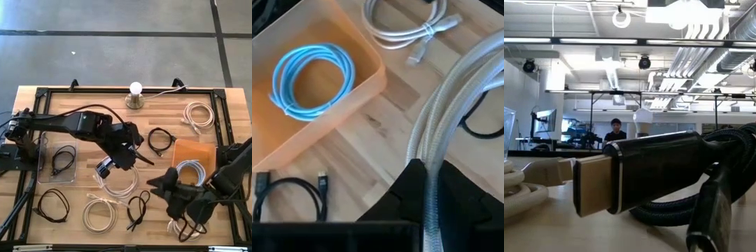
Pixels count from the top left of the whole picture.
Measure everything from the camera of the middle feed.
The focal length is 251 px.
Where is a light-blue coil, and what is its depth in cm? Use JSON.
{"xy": [310, 76], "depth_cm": 43.9}
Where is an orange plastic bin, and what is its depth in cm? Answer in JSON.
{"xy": [260, 124], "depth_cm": 43.6}
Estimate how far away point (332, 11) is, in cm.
42.5
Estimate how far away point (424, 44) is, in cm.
40.4
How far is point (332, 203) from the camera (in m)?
0.381
